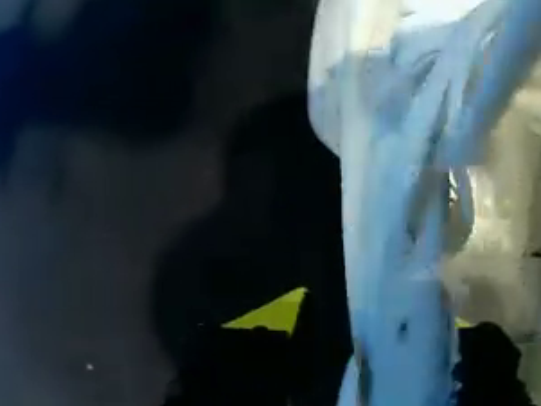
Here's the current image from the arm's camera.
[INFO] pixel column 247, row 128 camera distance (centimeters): 17
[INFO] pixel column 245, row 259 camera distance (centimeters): 17
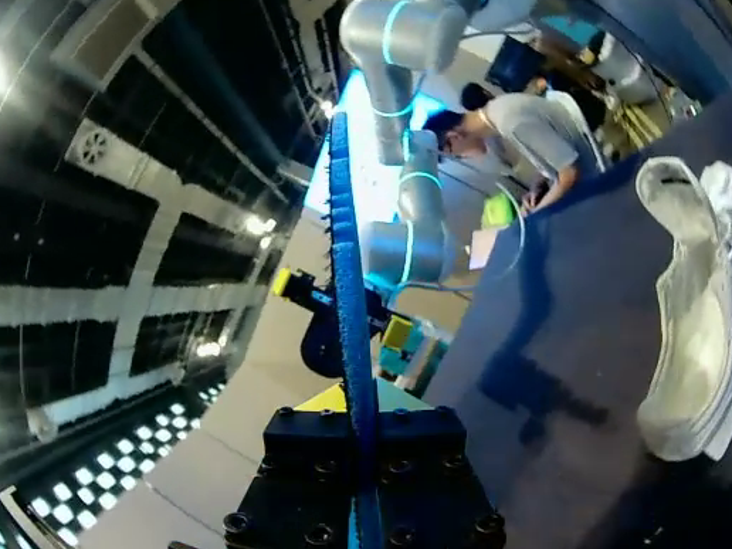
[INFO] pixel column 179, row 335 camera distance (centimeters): 545
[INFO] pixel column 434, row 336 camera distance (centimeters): 173
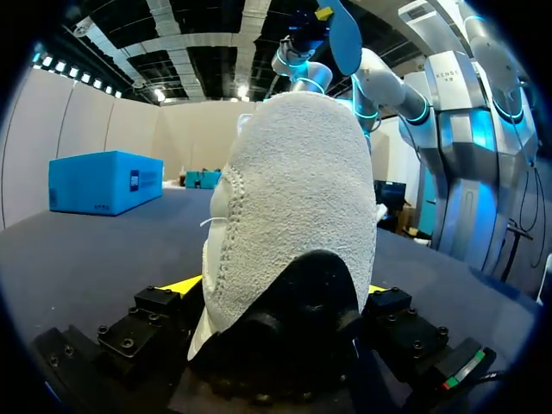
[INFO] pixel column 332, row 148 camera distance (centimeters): 6
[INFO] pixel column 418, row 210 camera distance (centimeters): 195
